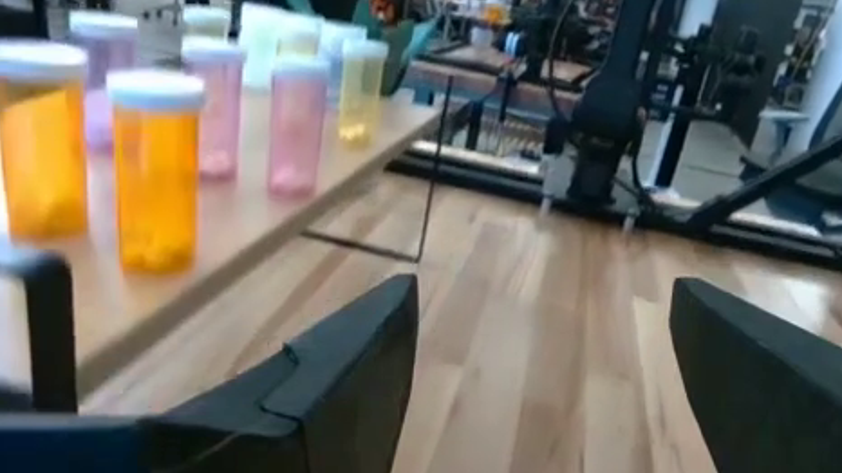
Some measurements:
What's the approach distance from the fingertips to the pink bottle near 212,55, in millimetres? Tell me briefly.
Roughly 155 mm ahead of the tips.
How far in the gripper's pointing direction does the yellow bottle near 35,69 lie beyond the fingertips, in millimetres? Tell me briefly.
80 mm in the pointing direction.
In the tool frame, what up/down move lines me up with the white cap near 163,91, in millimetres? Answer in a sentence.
Move 29 mm up.
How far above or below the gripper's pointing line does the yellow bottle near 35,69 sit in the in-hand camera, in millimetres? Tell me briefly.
Approximately 34 mm up.
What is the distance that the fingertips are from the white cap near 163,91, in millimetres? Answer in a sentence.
The gap is 133 mm.
